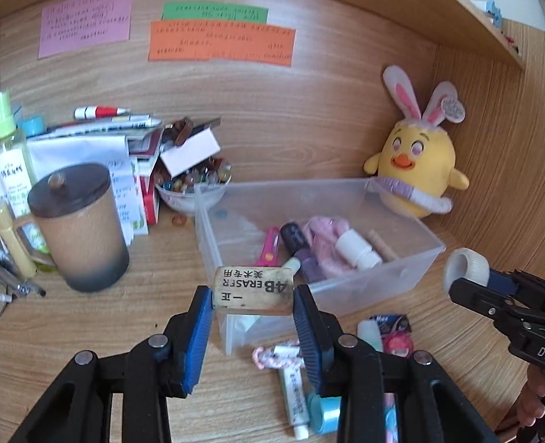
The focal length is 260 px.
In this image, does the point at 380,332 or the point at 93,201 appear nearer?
the point at 93,201

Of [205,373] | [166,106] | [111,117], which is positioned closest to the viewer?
[205,373]

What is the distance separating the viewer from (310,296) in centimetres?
11.1

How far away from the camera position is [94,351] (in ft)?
0.55

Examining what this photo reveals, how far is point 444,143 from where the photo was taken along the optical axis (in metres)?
0.35

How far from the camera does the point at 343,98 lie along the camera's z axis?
1.313 feet

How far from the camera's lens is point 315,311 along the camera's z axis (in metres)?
0.10

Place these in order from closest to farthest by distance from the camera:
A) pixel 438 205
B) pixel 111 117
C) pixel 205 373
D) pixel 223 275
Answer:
pixel 223 275, pixel 205 373, pixel 111 117, pixel 438 205

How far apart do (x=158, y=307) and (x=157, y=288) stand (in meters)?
0.03

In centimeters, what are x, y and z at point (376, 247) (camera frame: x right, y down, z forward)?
(14.9, 3.6, 34.4)

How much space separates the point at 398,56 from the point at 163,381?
0.55m

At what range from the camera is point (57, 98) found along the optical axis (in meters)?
0.24

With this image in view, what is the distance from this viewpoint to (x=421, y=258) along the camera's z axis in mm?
233

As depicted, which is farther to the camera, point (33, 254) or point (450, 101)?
point (450, 101)

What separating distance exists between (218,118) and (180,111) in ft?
0.21

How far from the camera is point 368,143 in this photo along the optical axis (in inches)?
18.60

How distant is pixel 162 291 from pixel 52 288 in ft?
0.46

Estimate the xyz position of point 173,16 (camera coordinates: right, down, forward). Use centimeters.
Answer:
(-12.7, -27.9, 24.4)

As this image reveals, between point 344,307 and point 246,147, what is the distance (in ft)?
0.94

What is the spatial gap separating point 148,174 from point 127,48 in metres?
0.19

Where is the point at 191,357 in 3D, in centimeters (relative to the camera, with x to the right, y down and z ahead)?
(-2.5, 4.3, 6.9)

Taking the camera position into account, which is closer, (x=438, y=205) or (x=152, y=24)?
(x=152, y=24)

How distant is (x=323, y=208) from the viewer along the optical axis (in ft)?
1.19
